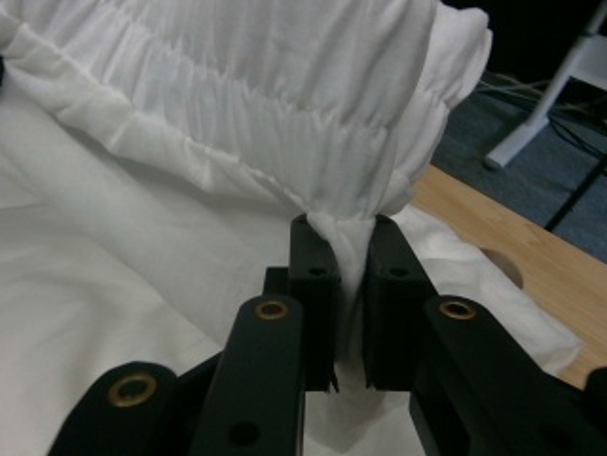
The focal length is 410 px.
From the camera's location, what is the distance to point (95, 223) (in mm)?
136

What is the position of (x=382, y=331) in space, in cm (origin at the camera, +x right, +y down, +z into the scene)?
(1.5, 2.0, 7.8)

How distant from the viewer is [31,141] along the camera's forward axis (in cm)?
13.1

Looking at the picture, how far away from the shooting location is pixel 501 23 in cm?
187.5

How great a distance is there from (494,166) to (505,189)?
0.368 ft

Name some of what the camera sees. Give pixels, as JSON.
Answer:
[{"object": "band", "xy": [260, 114]}]

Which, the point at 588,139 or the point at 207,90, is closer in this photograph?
the point at 207,90

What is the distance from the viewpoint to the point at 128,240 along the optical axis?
5.32 inches

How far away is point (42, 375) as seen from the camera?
23.0 cm

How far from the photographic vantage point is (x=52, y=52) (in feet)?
0.398

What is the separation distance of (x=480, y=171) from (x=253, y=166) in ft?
4.964

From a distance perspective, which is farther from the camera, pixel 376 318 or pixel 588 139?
pixel 588 139

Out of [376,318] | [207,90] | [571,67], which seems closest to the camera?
[376,318]

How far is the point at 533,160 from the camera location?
154.9cm

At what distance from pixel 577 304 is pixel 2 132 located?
38.0 cm

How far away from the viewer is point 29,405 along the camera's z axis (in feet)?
0.720

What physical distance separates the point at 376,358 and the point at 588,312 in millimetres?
322

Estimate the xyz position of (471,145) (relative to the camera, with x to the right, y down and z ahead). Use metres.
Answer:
(0.644, -0.317, 1.584)
